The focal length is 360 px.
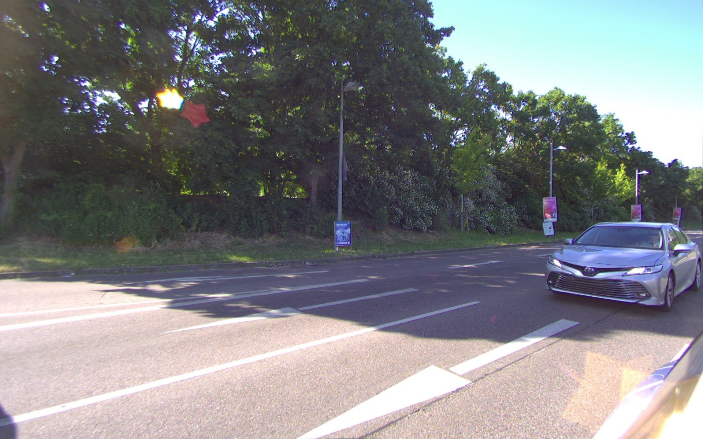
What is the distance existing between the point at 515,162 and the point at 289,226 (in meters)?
21.3

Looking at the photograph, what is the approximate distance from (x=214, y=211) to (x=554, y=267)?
12.4m

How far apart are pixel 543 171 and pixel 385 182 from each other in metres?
19.0

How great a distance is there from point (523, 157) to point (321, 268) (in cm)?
2894

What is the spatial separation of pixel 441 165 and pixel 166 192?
57.9ft

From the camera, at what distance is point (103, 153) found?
1548 centimetres

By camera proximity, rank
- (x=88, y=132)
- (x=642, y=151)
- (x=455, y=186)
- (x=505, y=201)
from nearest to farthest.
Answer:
(x=88, y=132), (x=455, y=186), (x=505, y=201), (x=642, y=151)

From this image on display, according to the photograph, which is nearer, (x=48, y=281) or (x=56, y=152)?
(x=48, y=281)

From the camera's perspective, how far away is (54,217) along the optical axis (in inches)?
441

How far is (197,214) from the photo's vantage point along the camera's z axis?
45.6 feet

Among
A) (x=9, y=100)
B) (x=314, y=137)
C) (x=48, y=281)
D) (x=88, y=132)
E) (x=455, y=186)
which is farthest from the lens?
(x=455, y=186)

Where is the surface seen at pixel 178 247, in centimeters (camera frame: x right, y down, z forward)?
(-566, 105, 1226)

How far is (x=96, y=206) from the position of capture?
1216 cm

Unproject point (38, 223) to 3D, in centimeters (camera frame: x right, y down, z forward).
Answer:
(-964, 24, 1135)

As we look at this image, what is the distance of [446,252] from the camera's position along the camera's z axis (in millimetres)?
15697

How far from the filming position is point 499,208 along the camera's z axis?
2475 cm

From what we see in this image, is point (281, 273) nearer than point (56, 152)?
Yes

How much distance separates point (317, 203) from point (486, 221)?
11096 mm

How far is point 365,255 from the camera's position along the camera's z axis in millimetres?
13220

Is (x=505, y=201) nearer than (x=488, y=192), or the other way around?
(x=488, y=192)

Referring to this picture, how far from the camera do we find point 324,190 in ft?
62.5

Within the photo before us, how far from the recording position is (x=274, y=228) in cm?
1536

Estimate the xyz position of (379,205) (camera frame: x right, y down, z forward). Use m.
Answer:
(1.75, -0.55, 19.78)
